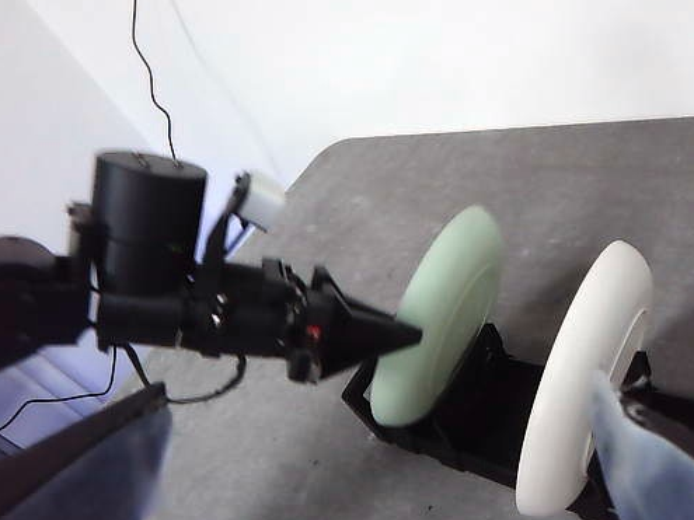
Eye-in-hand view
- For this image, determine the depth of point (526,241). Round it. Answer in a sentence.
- From where the picture was taken, point (526,241) is about 71 cm away.
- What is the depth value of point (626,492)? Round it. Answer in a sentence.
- Looking through the camera, point (626,492) is about 9 cm away.
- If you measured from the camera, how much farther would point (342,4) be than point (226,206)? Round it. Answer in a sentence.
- The camera's distance to point (342,4) is greater than its distance to point (226,206) by 49 cm.
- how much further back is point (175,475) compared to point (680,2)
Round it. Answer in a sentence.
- Compared with point (680,2), point (175,475) is farther from the lens by 10 cm.
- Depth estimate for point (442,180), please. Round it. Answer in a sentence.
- The picture puts point (442,180) at a depth of 88 cm.
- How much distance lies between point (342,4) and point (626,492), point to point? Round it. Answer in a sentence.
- The distance of point (342,4) from point (626,492) is about 88 cm.
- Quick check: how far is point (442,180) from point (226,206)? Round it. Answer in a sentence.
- The Euclidean distance from point (442,180) to point (226,206) measures 53 cm.
